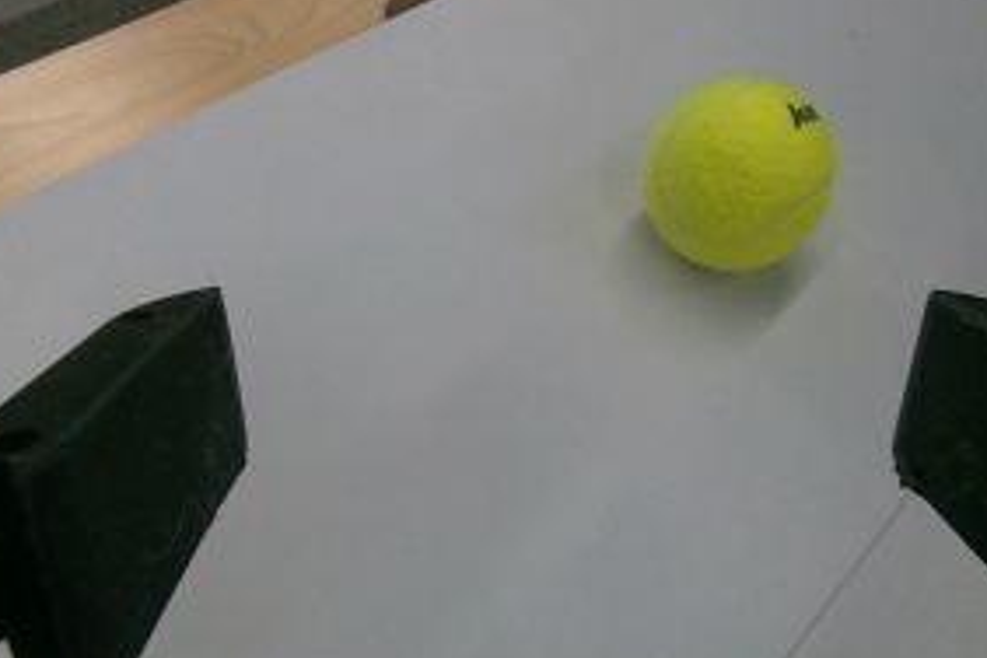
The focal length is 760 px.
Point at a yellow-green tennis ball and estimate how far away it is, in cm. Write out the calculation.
Pixel: (740, 159)
Opposite edges: (670, 243), (806, 107)
Size in the image = √((806 - 670)² + (243 - 107)²) = 192 px
Physical size ≈ 6.1 cm
Distance = focal length × physical size / size in the image = 760 × 6.1 / 192 = 24.1 cm
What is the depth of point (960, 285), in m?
0.302
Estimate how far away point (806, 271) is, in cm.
29.7
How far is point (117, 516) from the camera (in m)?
0.072
